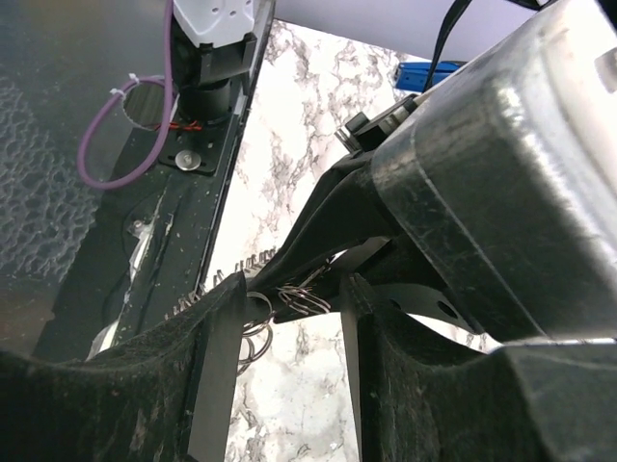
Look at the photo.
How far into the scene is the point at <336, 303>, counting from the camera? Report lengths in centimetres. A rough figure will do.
Roughly 16 centimetres.
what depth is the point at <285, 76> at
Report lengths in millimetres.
I'd estimate 574 millimetres.
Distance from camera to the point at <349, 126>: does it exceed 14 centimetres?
yes
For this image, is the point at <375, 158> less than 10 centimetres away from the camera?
yes
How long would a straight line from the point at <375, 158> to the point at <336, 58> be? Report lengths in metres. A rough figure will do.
Roughly 0.62 metres.
